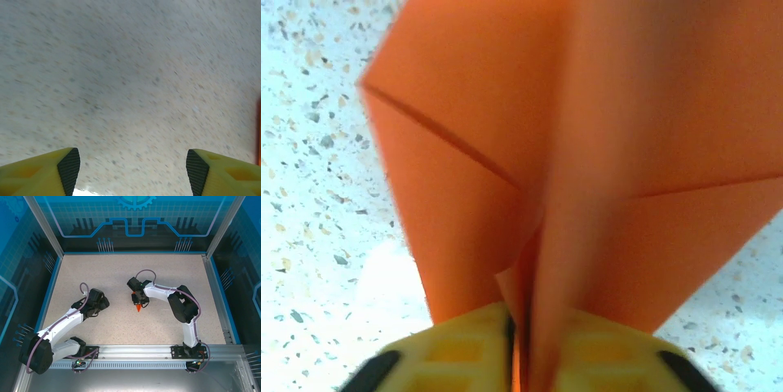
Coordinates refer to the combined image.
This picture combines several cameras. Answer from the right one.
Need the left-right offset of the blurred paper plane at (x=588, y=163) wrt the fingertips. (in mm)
15mm right.

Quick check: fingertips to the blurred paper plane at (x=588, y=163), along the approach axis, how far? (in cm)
1.0cm.

